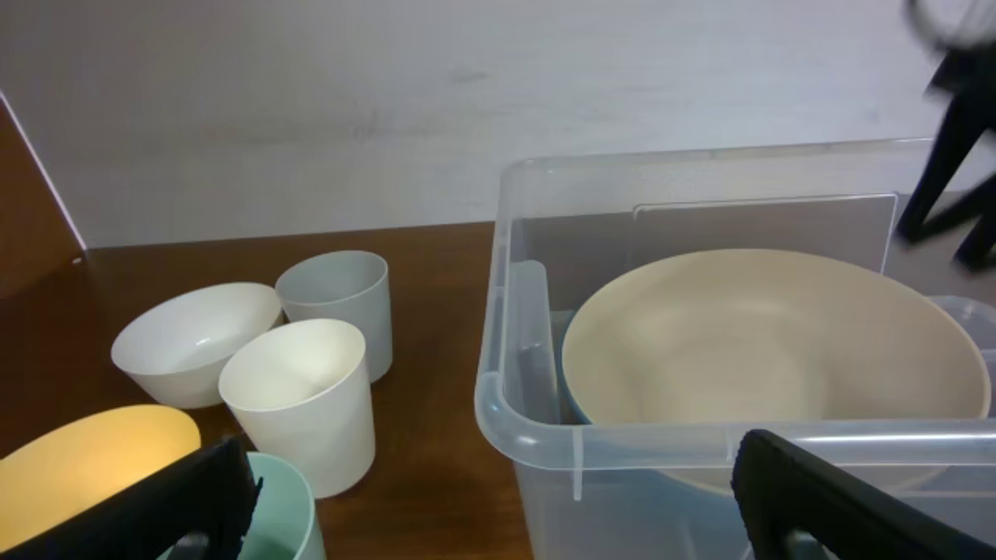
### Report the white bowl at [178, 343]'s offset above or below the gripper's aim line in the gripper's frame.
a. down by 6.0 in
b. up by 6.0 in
a.

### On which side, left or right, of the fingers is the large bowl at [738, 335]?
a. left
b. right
b.

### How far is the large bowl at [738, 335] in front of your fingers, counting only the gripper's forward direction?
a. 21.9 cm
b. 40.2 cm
a.

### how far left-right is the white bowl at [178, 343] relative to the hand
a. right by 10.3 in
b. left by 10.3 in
b.

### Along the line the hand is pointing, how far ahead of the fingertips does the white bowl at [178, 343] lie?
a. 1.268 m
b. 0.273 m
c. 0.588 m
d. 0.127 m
b.

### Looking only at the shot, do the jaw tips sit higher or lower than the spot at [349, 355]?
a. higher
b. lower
b.

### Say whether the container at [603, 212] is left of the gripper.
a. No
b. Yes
a.

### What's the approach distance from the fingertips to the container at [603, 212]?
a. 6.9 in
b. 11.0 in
b.

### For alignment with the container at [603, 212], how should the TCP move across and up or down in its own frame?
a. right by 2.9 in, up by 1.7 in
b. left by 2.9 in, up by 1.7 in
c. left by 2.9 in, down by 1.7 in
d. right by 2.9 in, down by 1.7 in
d.

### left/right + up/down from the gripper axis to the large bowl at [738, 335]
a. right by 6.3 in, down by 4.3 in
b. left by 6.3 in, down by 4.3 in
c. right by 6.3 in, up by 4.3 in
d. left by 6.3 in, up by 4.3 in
a.

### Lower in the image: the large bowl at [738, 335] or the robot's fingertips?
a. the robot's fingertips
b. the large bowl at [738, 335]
a.

